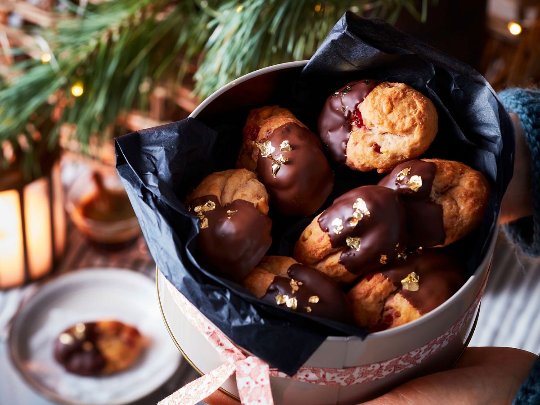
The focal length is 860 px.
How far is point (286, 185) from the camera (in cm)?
44.9
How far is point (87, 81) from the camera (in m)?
0.696
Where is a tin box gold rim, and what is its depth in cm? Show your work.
Location: (234, 396)
Endpoints: (169, 334), (469, 342)
Apparent size = √((469 − 169)² + (342 − 334)²) = 300 px
True size ≈ 17.2 cm
Distance = focal length × true size ÷ apparent size = 860 × 17.2 ÷ 300 = 49.3 cm
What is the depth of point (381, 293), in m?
0.433
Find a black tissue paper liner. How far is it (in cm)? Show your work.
Location: (328, 71)
Endpoints: (158, 265), (477, 74)
Apparent size = √((477 − 158)² + (265 − 74)²) = 372 px
True size ≈ 19.6 cm
Distance = focal length × true size ÷ apparent size = 860 × 19.6 ÷ 372 = 45.3 cm
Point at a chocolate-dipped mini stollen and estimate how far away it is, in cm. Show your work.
Location: (376, 124)
Endpoints: (319, 128), (437, 121)
Apparent size = √((437 − 319)² + (128 − 121)²) = 118 px
True size ≈ 6.3 cm
Distance = focal length × true size ÷ apparent size = 860 × 6.3 ÷ 118 = 45.9 cm
